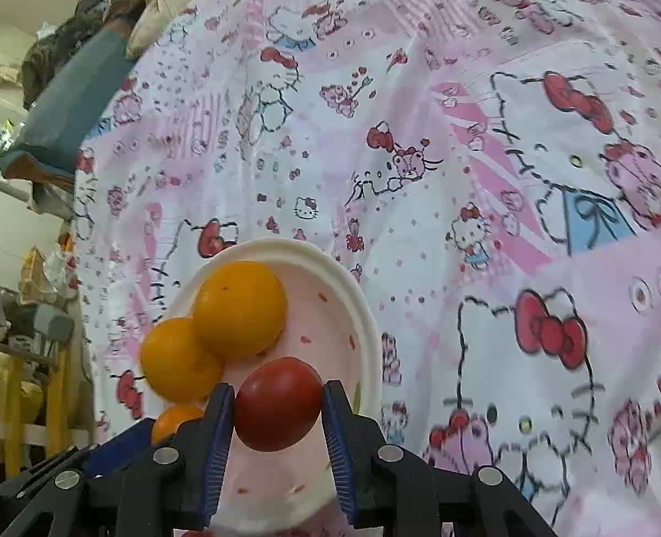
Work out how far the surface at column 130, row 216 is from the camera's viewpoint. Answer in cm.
34.2 cm
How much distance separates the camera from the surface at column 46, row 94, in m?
0.341 m
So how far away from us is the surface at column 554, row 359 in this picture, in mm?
136 mm
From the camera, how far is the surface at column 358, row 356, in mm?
182 mm
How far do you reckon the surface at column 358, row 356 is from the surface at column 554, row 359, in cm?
10.8 cm
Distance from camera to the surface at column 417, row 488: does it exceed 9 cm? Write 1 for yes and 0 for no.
0
